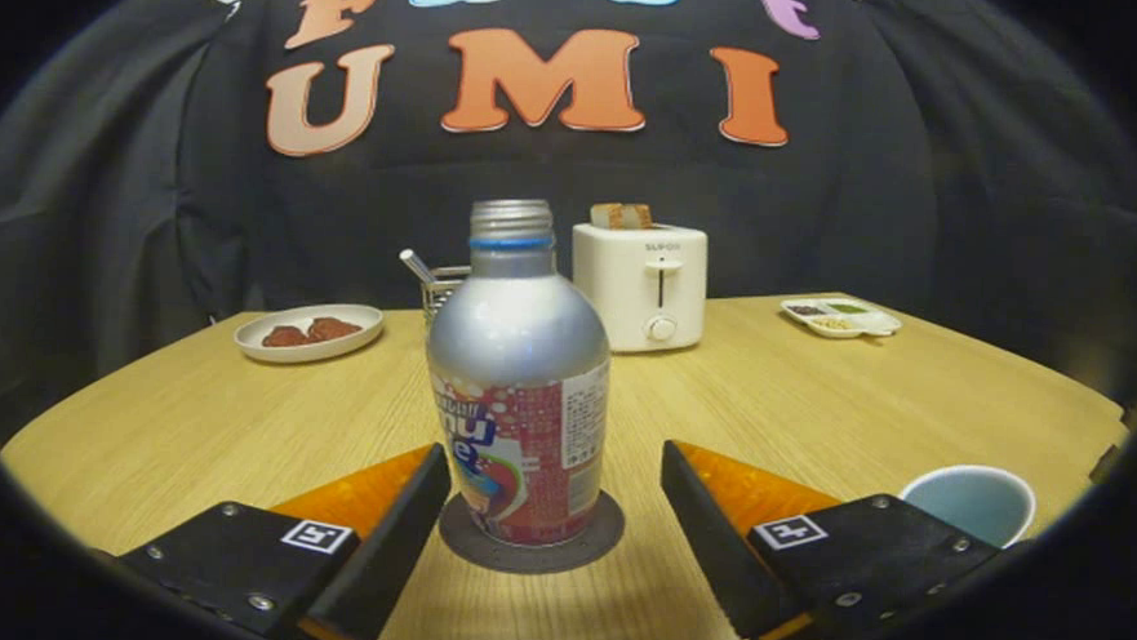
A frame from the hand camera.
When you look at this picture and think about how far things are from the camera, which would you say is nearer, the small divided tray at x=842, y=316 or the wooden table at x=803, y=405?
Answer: the wooden table
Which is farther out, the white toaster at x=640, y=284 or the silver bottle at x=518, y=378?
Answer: the white toaster
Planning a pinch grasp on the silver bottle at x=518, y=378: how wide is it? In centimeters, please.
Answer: around 6.6 cm
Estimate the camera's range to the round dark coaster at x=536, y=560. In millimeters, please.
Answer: around 180 mm
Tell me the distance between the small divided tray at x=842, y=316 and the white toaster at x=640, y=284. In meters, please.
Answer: around 0.332 m
